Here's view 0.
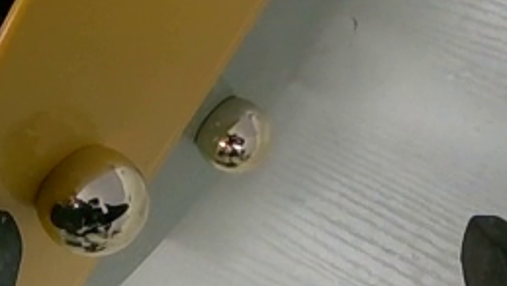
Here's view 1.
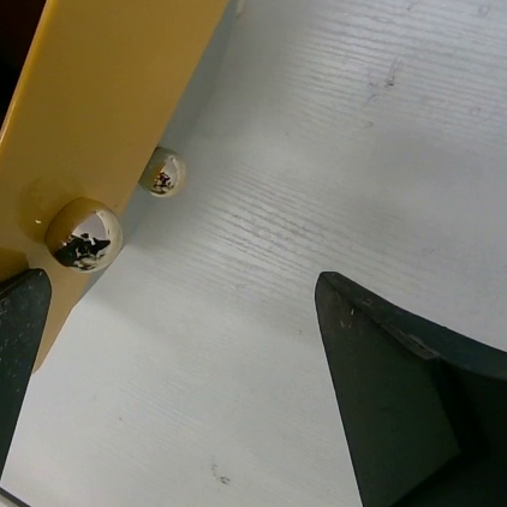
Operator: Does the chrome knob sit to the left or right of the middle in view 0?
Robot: left
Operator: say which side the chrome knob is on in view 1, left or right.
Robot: left
